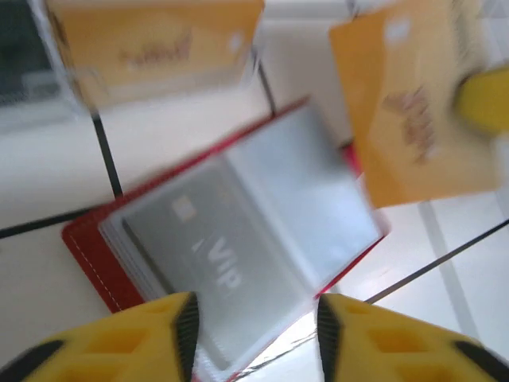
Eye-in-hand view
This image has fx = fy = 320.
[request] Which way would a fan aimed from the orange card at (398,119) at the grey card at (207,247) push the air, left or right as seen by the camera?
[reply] left
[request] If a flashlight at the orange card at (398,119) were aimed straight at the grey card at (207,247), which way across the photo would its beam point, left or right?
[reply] left
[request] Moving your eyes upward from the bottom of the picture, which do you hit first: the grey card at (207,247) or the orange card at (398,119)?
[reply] the grey card
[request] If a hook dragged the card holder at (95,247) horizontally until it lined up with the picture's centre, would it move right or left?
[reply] right
